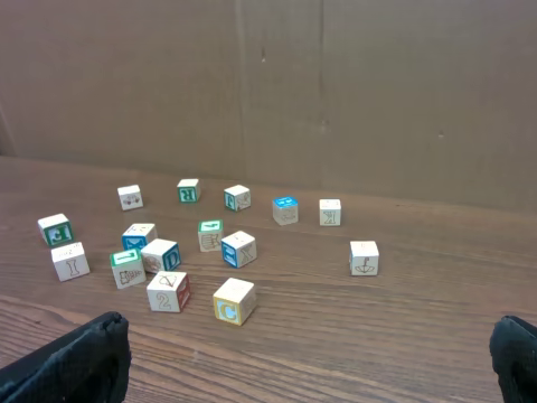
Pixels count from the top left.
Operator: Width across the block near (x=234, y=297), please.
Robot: The block near (x=234, y=297) has a width of 0.042 meters.
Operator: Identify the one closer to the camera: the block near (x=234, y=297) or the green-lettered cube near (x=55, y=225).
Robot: Between the block near (x=234, y=297) and the green-lettered cube near (x=55, y=225), the lens is nearest to the block.
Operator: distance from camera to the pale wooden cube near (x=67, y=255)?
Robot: Judging by eye, the pale wooden cube near (x=67, y=255) is 0.403 meters from the camera.
